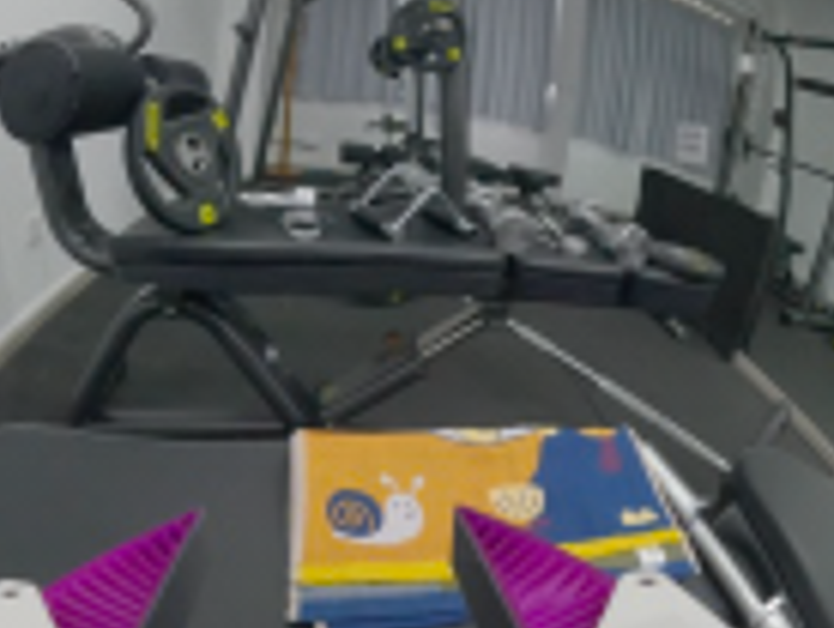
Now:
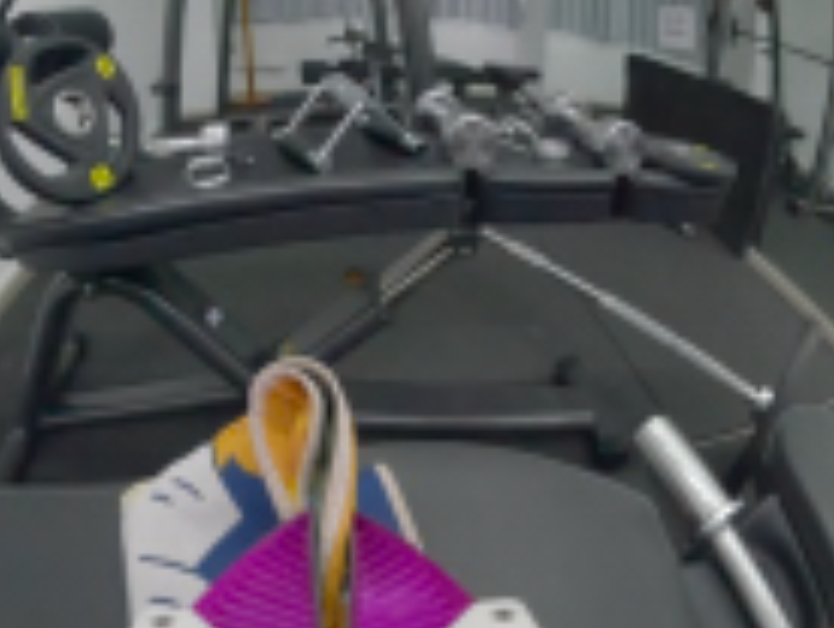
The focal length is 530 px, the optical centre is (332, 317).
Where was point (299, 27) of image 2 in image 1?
[338, 107]
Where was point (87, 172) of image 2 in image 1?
[197, 206]
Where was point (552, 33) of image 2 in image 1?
[575, 140]
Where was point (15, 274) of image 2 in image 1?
[59, 293]
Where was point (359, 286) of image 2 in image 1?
[396, 346]
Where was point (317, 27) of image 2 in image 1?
[355, 110]
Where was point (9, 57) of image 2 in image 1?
[146, 91]
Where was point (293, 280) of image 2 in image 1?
[320, 342]
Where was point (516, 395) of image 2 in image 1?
hidden
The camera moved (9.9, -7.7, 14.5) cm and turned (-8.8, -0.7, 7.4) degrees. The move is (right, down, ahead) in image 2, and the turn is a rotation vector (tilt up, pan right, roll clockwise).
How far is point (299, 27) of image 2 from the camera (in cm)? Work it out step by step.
Match in image 1: (338, 107)
Lens distortion: too large to triangulate
Depth ≈ 386.8 cm
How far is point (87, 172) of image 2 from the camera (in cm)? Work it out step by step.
Match in image 1: (197, 206)
Lens distortion: too large to triangulate
Depth ≈ 67.0 cm
